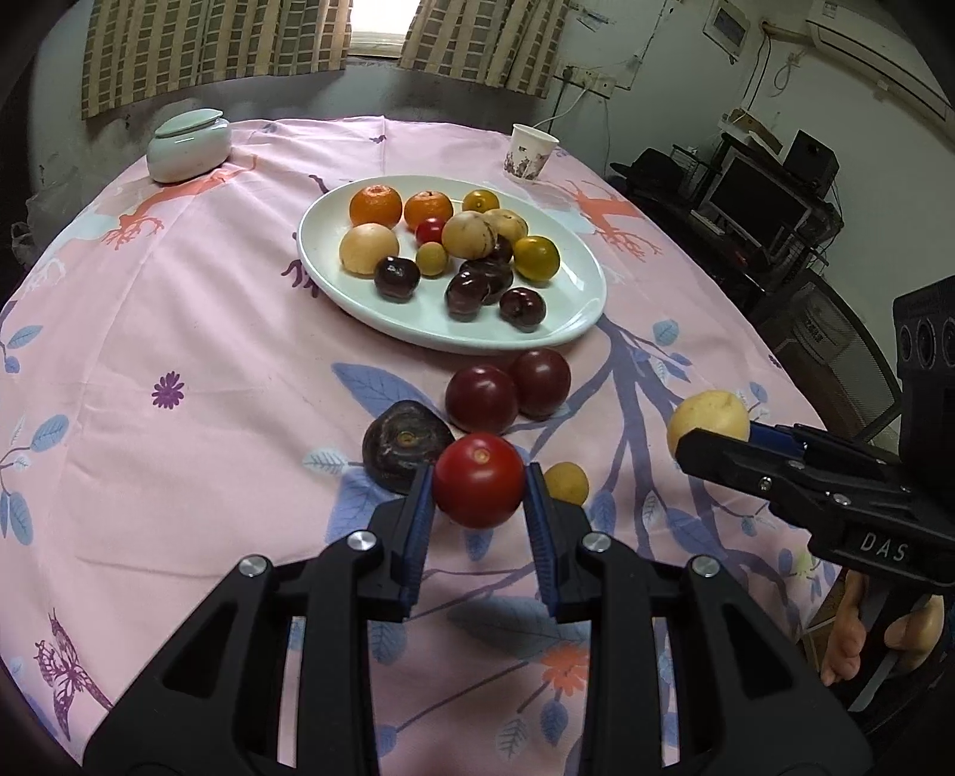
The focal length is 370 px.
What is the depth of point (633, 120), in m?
1.097
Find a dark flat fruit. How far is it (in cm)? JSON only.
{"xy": [400, 439], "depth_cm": 16.9}
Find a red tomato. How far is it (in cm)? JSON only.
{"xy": [478, 479], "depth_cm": 11.1}
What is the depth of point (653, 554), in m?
0.179
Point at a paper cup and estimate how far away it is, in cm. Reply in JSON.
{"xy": [530, 153], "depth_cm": 45.5}
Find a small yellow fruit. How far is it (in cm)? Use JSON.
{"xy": [566, 482], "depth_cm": 17.4}
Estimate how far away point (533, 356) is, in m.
0.208
